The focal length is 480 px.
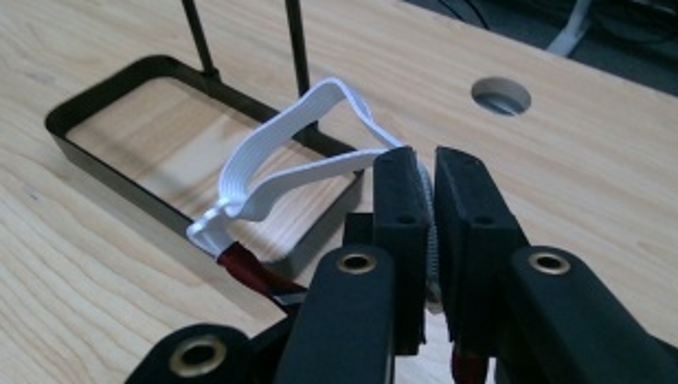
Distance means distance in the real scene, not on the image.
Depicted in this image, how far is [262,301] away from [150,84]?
0.20 meters

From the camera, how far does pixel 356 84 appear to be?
390 millimetres

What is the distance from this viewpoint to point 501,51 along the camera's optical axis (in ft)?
1.37

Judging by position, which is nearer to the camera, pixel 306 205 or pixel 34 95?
pixel 306 205

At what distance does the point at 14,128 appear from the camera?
365 millimetres

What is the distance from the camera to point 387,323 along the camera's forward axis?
0.06 meters

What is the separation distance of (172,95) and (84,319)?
0.17 metres

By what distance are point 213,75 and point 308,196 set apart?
120 millimetres

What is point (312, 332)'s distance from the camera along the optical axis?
5.9cm

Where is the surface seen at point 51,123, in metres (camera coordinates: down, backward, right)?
(-0.045, -0.328, -0.187)

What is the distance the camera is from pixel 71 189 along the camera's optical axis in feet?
1.07

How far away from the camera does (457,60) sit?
41.0 centimetres

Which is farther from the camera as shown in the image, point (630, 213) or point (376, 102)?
point (376, 102)

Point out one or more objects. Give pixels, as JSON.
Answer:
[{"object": "white strap", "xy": [284, 154]}]

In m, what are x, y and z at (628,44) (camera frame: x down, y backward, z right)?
(-0.487, -1.470, 0.960)

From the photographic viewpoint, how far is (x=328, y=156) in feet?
1.06

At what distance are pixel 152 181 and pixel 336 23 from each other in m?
0.23

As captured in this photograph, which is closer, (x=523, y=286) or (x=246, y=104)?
(x=523, y=286)
